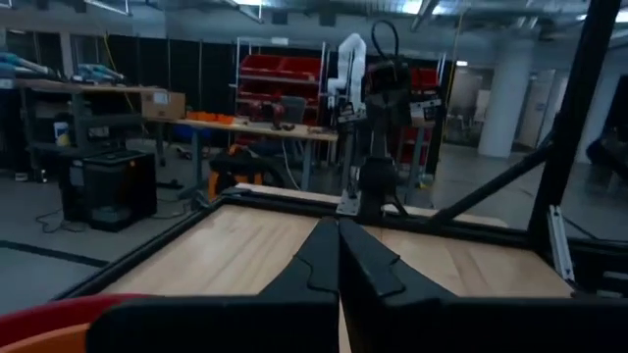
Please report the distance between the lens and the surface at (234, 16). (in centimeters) The depth is 467.3cm.
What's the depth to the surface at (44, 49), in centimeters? About 421.9cm from the camera.
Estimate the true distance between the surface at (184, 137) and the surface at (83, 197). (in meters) Best guess: 1.610m.
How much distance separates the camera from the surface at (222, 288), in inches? Depth: 18.9in.
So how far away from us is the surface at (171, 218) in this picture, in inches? 104.5in or so.
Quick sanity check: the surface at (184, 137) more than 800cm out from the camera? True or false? false
